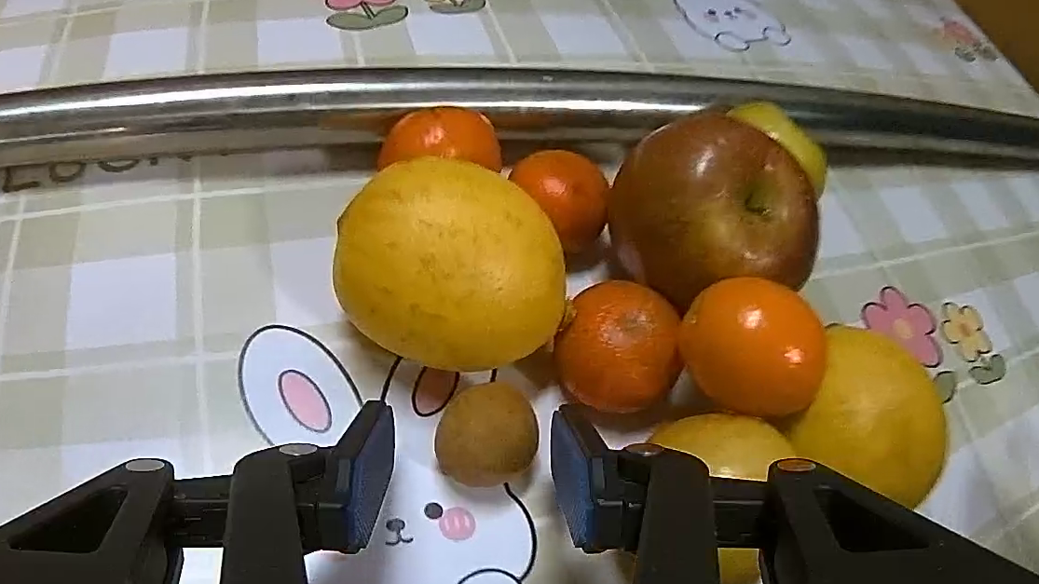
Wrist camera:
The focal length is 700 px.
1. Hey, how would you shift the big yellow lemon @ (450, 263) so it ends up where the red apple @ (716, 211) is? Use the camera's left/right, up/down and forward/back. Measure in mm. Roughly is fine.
71 mm to the right, 14 mm up and 14 mm forward
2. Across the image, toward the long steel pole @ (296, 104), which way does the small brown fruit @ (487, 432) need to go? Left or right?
left
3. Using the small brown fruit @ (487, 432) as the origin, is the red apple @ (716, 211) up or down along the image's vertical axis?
up
